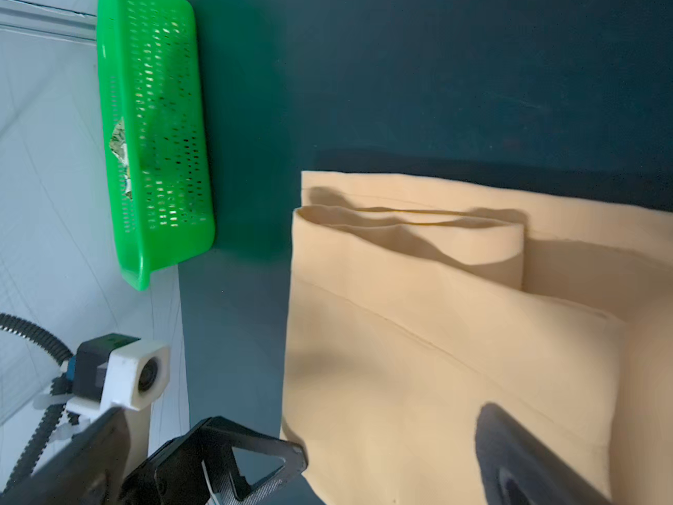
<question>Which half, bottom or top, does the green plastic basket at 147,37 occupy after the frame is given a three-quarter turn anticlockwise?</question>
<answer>top</answer>
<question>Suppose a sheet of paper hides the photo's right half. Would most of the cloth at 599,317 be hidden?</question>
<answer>yes</answer>
